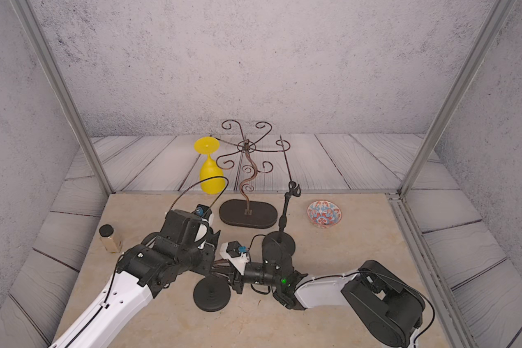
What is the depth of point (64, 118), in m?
0.98
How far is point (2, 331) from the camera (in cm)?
71.7
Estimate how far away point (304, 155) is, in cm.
114.9
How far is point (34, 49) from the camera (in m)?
0.83
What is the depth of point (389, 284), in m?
0.55
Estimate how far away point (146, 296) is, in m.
0.49
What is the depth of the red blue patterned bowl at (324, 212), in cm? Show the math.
Edge pixels: (316, 198), (331, 227)
Real size ≈ 11.5 cm
Size in pixels = √((331 − 316)² + (227 − 198)²) = 33 px
Focal length ≈ 310 px
Depth = focal length × real size / size in pixels = 310 × 11.5 / 33 = 108.0 cm
